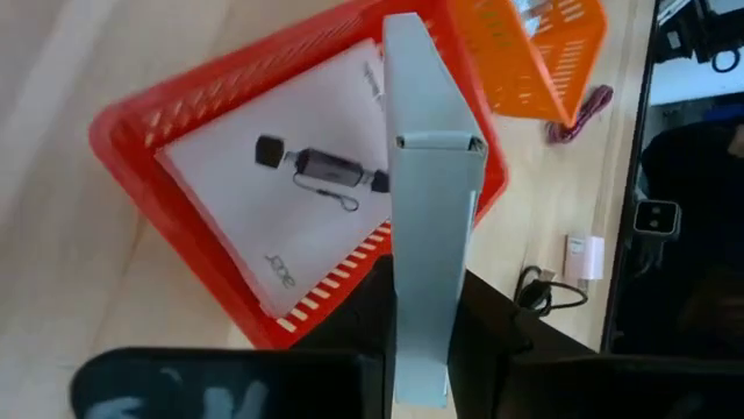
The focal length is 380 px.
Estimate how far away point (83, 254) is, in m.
0.128
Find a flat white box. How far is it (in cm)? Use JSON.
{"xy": [424, 233], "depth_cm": 7.0}
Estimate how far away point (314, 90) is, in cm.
14.6
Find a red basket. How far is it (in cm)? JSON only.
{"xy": [174, 151], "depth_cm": 11.8}
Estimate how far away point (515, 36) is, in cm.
21.4
